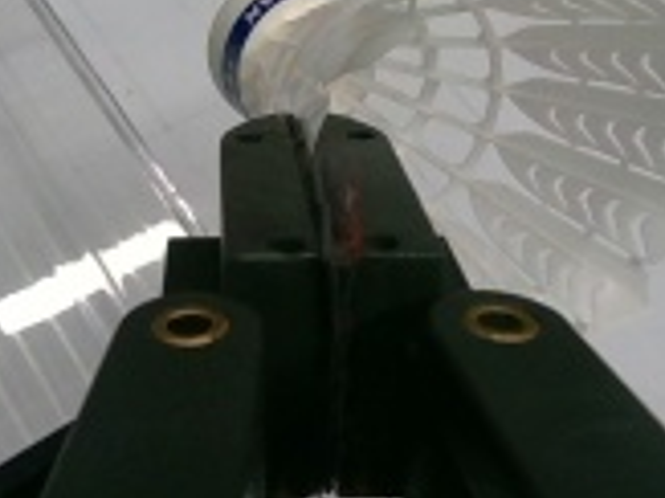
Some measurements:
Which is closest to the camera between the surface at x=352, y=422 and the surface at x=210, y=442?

The surface at x=210, y=442

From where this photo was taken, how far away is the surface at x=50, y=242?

About 24.2cm

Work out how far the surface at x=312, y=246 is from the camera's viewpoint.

About 9.1cm

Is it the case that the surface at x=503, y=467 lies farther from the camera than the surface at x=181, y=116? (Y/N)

N

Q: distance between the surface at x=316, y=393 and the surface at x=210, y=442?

About 2.6cm

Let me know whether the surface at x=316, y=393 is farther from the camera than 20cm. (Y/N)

N

